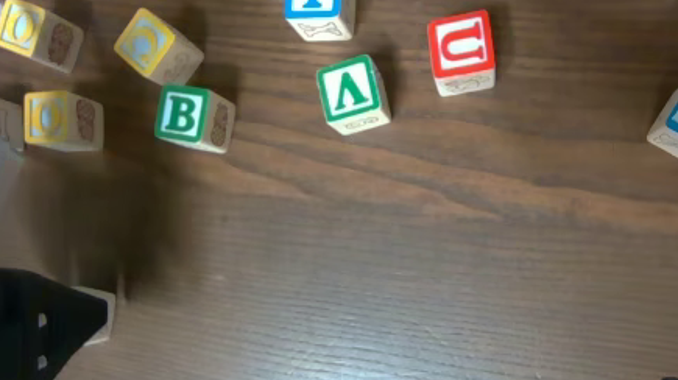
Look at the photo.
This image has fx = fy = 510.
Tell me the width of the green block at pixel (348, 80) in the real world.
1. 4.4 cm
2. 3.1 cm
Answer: 2
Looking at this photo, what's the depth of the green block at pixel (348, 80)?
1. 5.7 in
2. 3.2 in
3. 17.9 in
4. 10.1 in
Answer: 4
